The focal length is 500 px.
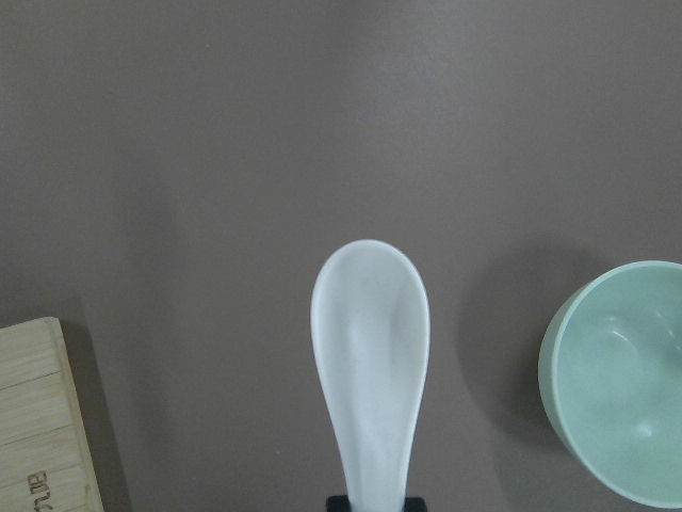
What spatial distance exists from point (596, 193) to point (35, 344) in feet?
1.22

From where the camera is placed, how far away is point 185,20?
340mm

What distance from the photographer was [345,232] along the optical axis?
1.072 ft

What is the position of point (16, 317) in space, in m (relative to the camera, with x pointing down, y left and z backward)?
(0.036, 0.198, -0.301)

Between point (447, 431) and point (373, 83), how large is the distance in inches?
9.32

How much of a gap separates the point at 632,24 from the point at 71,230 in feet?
1.39

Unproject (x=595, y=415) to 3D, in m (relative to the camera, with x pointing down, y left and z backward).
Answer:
(0.099, -0.160, -0.312)

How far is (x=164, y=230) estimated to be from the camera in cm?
31.7

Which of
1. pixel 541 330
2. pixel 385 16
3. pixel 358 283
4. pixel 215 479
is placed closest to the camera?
pixel 358 283

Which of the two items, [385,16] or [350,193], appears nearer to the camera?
[350,193]

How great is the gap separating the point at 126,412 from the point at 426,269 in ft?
0.68

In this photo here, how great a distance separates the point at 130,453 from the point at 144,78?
23.9 centimetres

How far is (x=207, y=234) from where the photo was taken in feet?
1.05

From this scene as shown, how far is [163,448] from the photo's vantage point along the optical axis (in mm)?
297

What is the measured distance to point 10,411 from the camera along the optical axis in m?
0.28

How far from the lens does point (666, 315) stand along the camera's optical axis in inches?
12.22

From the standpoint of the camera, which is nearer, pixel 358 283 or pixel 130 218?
pixel 358 283

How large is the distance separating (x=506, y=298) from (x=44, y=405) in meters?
0.29

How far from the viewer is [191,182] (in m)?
0.32

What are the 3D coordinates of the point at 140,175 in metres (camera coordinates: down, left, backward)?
(-0.054, 0.130, -0.321)

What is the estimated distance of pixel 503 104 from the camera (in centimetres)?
35.0

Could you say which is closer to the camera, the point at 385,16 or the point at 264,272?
the point at 264,272

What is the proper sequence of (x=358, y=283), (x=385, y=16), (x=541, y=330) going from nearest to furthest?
1. (x=358, y=283)
2. (x=541, y=330)
3. (x=385, y=16)
